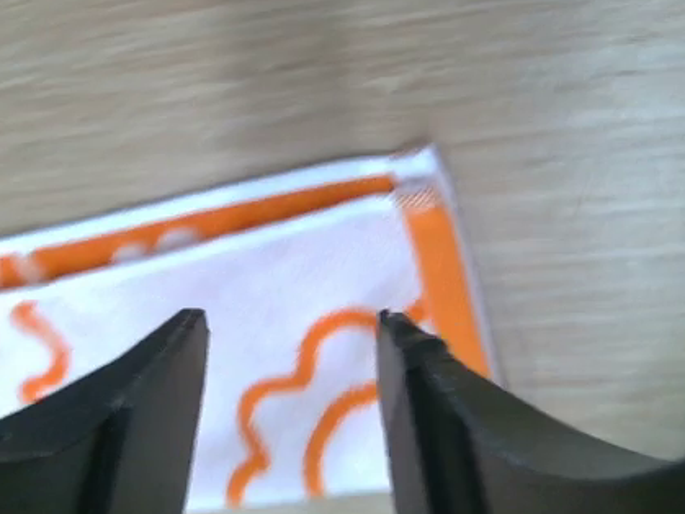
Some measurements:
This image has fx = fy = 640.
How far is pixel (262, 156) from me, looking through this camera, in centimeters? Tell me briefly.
I'd estimate 21.1 cm.
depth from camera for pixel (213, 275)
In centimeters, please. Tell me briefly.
Roughly 23.2 cm.
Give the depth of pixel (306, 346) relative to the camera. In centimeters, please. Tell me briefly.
24.0 cm from the camera.
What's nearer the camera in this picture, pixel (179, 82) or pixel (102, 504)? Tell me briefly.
Pixel (102, 504) is closer to the camera.
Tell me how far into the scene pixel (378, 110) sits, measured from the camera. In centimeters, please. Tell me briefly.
Roughly 20.1 cm from the viewpoint.
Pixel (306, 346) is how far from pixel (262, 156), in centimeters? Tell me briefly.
Somewhere around 7.4 cm.
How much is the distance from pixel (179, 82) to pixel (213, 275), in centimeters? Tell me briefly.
About 6.9 cm.
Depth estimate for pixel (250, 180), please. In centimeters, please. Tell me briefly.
About 21.5 cm from the camera.
